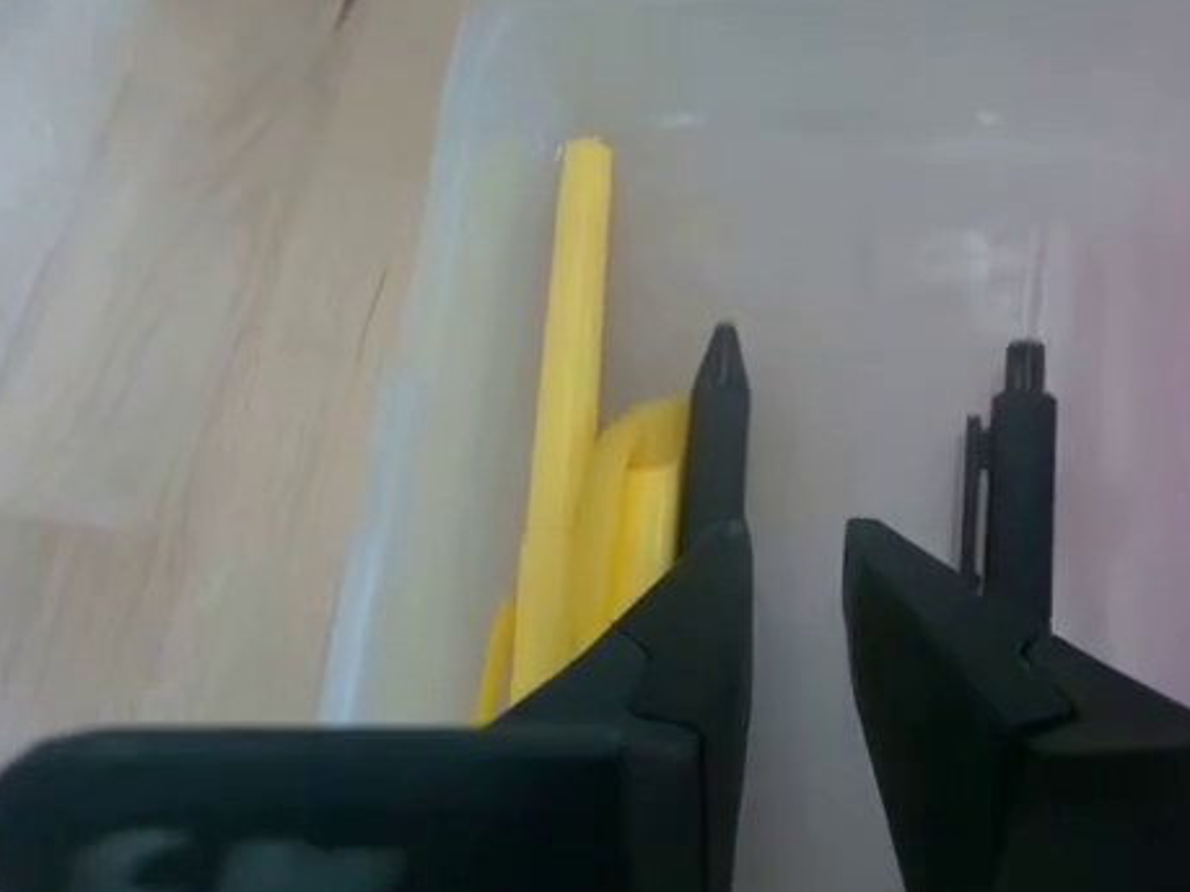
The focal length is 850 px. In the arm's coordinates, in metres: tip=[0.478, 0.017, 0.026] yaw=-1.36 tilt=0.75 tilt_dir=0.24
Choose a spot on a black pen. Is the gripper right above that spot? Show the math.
Black pen: pixel (1020, 468)
Going straight down, the gripper lands at: (787, 628)
Error right in the image ≈ 0.039 m
Error up in the image ≈ 0.025 m
Image right, in the arm's axes = (cos(yaw), sin(yaw)) = (cos(-1.36), sin(-1.36)) = (0.209, -0.978)
Image up, in the arm's axes = (-sin(yaw), cos(yaw)) = (0.978, 0.209)
Move = error right · image right + error up · image up = 0.039 · (0.209, -0.978) + 0.025 · (0.978, 0.209) = (0.033, -0.033) m
New position = tip + move = (0.478, 0.017) + (0.033, -0.033) = (0.511, -0.016) m
Distance to move = √(0.033² + (-0.033)²) = 0.047 m
Lined up (within 0.02 m)? 0.047 ≥ 0.02, so no
